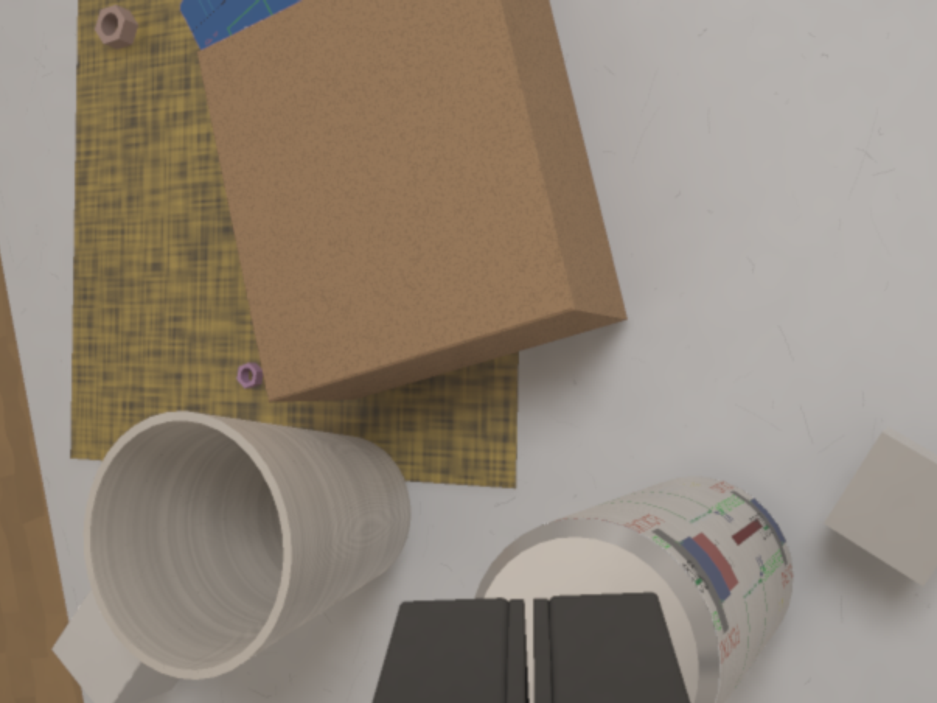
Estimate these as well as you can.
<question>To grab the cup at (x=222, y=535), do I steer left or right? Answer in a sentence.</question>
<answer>To grasp the cup at (x=222, y=535), the jaws have to slide left.</answer>
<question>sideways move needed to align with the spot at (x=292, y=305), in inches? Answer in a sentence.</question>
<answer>The off-center distance of the spot at (x=292, y=305) from the gripper centerline is 3 inches to the left.</answer>
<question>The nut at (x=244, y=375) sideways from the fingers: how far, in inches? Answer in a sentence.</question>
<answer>The sideways correction needed to align the end effector with the nut at (x=244, y=375) is 5 inches to the left.</answer>
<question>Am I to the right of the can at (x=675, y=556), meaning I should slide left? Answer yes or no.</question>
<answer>No.</answer>
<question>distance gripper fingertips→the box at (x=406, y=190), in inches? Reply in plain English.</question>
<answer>Straight-line range from the fingertips to the box at (x=406, y=190): 10 inches.</answer>
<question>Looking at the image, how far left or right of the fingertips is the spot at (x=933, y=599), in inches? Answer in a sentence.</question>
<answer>I need to move sideways to line up with the spot at (x=933, y=599), and the move is 5 inches to the right.</answer>
